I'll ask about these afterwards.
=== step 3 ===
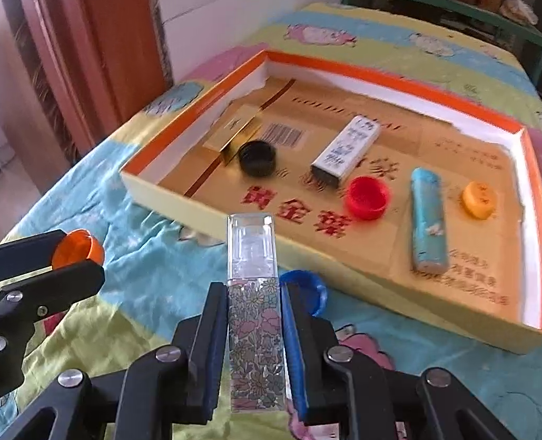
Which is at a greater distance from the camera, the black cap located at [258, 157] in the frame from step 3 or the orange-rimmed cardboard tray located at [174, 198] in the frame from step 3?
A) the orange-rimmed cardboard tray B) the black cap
B
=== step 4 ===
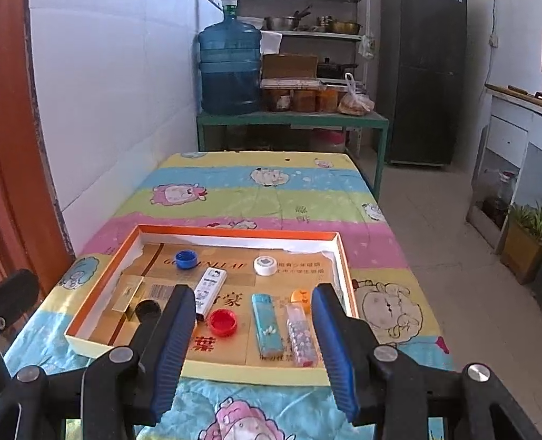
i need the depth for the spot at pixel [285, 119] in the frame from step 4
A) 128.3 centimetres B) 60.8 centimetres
A
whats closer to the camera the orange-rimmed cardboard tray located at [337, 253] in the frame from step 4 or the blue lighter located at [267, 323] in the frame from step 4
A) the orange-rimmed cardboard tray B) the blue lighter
B
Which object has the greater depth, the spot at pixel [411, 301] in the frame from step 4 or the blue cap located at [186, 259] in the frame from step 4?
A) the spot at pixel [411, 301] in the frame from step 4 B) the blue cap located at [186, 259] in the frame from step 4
B
